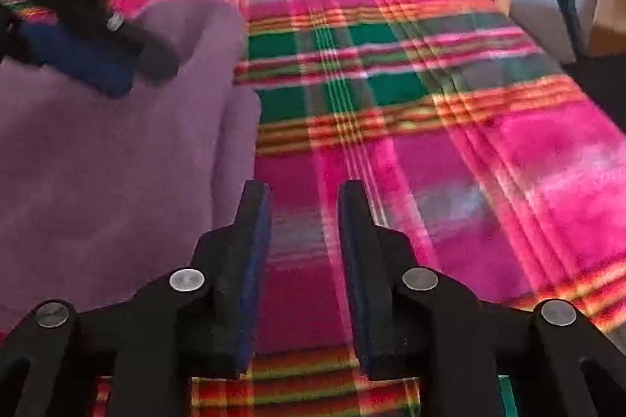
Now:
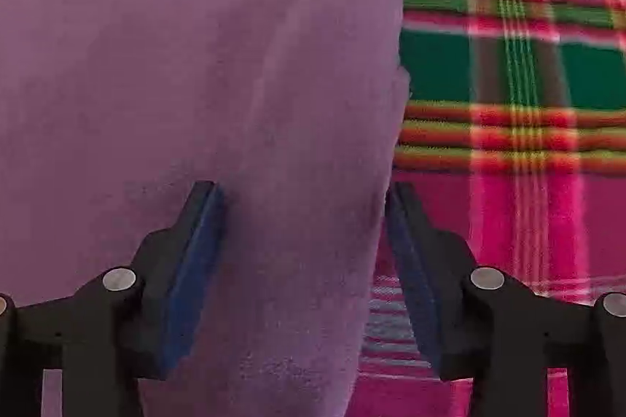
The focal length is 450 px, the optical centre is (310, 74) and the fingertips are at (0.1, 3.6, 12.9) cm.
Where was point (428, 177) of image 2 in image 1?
[274, 160]
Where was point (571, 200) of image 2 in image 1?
[386, 153]
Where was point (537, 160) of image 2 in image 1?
[357, 138]
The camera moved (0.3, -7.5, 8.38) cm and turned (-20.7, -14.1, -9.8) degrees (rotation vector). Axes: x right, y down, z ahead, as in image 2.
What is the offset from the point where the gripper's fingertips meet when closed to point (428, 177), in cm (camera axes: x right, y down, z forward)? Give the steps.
In image 1: (274, 160)
Lens distortion: small
With the camera's turn undone = (274, 160) rotated by (20.7, 14.1, 9.8) degrees = (386, -2)
Parallax in y = -2 - 177 = -179 px
Pixels from centre = -2 - 74 = -76 px
Depth = (focal length * move down - pixels from centre * move ahead) / parallax = (450 * (-7.5) - (-76) * 8.38) / (-179) = (-3375 - (-636.88)) / (-179) = -2738.12 / (-179) = 15.3 cm
Right of the camera: about 4.2 cm
Down from the camera: about 3.7 cm
From the fingertips = (right, down, depth) - fingertips = (4.2, 3.7, 15.3) - (0.1, 3.6, 12.9) = (4.1, 0.1, 2.4) cm
Would the fingertips close on that exact spot? no
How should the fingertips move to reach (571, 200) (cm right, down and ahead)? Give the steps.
In image 1: (386, 153)
Lens distortion: too large to triangulate
Depth: about 13.7 cm
Right of the camera: about 9.4 cm
Down from the camera: about 4.5 cm
From the fingertips = (right, down, depth) - fingertips = (9.4, 4.5, 13.7) - (0.1, 3.6, 12.9) = (9.3, 0.9, 0.8) cm
Would the fingertips close on that exact spot? no
